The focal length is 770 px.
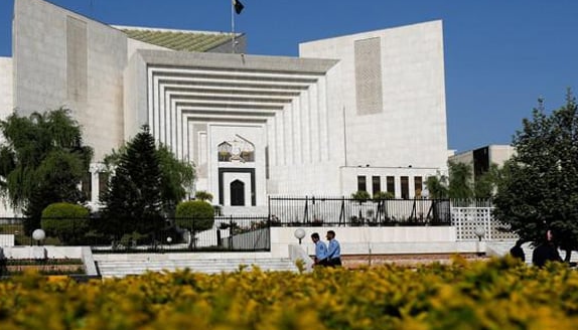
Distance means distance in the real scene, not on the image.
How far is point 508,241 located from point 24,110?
32318 millimetres

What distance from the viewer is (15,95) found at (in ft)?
154

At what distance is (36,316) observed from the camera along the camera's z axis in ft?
13.0

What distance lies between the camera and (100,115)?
53.0 m

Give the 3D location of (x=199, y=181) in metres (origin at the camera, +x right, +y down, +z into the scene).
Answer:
(-6.09, 1.14, 52.75)

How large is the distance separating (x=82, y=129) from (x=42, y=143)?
43.1 ft

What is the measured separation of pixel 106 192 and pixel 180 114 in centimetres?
1848

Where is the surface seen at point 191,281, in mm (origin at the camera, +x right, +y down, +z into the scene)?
(-761, 911, 6041)

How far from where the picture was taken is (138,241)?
27558mm

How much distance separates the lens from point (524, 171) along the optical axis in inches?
849

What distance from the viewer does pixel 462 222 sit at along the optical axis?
27424 millimetres

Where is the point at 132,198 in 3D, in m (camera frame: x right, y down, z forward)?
(-6.88, 1.48, 33.90)

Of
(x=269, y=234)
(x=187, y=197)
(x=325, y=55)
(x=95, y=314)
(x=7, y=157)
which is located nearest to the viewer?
(x=95, y=314)

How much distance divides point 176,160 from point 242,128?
1319 cm

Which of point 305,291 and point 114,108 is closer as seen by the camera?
point 305,291

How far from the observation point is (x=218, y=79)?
51614mm

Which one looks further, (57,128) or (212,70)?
(212,70)

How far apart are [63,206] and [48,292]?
2508cm

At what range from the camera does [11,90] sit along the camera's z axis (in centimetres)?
5343

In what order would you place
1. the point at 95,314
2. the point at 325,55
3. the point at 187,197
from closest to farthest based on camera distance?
1. the point at 95,314
2. the point at 187,197
3. the point at 325,55

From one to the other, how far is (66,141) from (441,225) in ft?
66.3

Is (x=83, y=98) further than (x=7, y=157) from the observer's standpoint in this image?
Yes

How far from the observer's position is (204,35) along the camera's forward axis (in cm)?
7061
